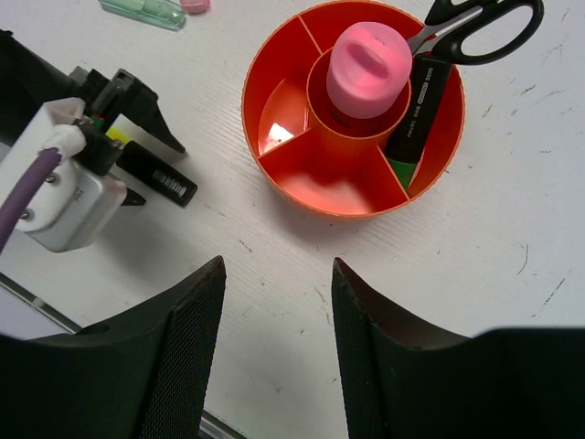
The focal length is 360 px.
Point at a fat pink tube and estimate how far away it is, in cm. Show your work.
Location: (367, 69)
Edge pixels: (329, 61), (408, 80)
Apparent span = sqrt((408 - 329)^2 + (80 - 61)^2) = 81 px
True span: about 4.1 cm
Depth = focal length * true span / apparent span = 360 * 4.1 / 81 = 18.2 cm
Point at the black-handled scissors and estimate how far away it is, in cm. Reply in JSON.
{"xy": [475, 27], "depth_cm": 21.6}
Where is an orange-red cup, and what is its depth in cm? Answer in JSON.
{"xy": [320, 187], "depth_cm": 30.3}
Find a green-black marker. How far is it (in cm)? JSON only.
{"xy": [416, 110], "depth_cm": 23.9}
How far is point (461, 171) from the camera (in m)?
0.33
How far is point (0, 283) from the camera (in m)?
0.33
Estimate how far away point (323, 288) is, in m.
0.32
